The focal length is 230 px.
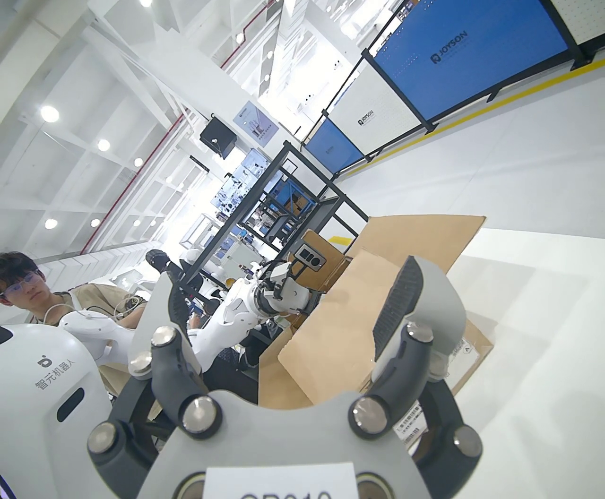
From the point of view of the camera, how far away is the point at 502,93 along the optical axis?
1845 mm

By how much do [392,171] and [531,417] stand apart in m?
2.935

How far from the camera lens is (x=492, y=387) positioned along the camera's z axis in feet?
0.988

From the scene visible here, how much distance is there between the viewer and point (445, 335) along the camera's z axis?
0.074 meters

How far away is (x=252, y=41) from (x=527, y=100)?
525.5 centimetres

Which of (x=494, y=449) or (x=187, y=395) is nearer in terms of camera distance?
(x=187, y=395)

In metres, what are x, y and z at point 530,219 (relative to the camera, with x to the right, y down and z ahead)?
(1.124, -0.156, 1.002)

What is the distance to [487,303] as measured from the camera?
0.377 m

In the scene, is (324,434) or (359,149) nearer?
(324,434)

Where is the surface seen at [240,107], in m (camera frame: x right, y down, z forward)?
(-0.918, -2.450, 3.793)

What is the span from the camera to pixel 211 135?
3.900m

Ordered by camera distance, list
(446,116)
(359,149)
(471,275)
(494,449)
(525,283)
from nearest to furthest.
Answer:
(494,449)
(525,283)
(471,275)
(446,116)
(359,149)

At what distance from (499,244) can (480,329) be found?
17.8 cm

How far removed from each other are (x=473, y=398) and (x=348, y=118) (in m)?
3.881

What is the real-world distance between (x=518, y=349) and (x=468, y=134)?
2.346 meters

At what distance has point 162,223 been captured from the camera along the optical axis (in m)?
5.492

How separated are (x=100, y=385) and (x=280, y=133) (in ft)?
13.978

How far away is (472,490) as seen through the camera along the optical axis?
247mm

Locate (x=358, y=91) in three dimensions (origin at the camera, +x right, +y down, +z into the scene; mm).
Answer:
(861, -2148, 2930)

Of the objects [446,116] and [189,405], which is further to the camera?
[446,116]

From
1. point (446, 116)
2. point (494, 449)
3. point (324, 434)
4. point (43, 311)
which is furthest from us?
point (446, 116)

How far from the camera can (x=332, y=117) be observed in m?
3.582

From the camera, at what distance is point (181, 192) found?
5413mm
